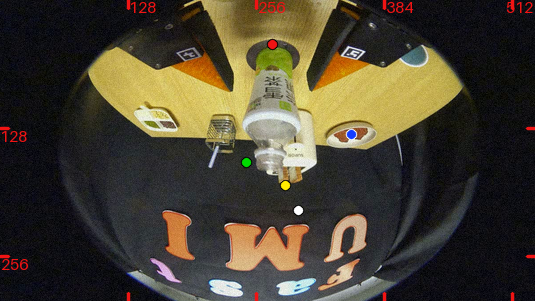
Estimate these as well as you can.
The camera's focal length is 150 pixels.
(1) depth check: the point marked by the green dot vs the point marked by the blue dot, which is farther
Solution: the point marked by the green dot
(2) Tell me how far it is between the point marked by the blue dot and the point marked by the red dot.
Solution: about 47.2 cm
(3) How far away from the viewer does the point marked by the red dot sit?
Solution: about 16.8 cm
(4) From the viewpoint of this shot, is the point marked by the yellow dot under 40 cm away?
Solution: no
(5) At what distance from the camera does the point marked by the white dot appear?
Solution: about 57.7 cm
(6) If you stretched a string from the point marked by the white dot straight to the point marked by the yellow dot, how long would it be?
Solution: about 14.6 cm
